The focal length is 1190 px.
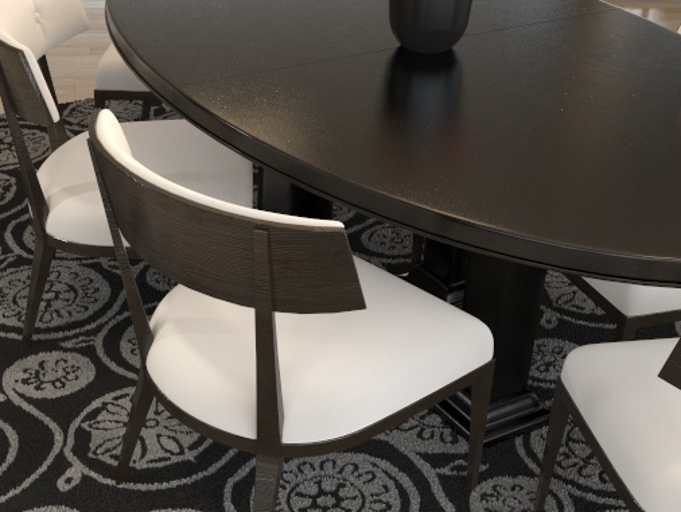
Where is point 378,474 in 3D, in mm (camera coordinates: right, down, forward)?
(81, 464, 2507)

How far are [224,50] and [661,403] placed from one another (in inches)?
45.7

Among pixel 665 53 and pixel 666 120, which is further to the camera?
pixel 665 53

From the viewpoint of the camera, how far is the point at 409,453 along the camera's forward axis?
2575 mm

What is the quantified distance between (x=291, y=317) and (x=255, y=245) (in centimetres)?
45

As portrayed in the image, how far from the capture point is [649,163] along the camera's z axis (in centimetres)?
214

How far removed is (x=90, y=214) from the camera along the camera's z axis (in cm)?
266

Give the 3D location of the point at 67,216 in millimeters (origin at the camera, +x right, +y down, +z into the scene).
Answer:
(-619, -90, 2676)

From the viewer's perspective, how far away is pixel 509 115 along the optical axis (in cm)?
230

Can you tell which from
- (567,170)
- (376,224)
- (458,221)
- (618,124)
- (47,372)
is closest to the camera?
(458,221)

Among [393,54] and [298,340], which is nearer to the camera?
[298,340]

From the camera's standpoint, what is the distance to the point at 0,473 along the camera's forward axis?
2.44 meters

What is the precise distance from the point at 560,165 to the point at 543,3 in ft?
3.12

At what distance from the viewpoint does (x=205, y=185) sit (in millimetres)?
2712

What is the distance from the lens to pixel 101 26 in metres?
5.00

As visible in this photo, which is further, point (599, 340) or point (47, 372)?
point (599, 340)

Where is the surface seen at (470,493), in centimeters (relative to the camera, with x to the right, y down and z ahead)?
(27, 50, 248)

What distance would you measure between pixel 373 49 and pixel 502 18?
1.31 feet

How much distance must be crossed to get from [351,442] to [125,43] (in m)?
1.03

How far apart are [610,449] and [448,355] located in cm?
34

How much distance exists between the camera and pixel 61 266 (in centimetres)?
320

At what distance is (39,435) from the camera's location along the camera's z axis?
2.55 meters

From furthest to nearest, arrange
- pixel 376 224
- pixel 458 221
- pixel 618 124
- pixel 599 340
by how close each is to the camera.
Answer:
pixel 376 224
pixel 599 340
pixel 618 124
pixel 458 221
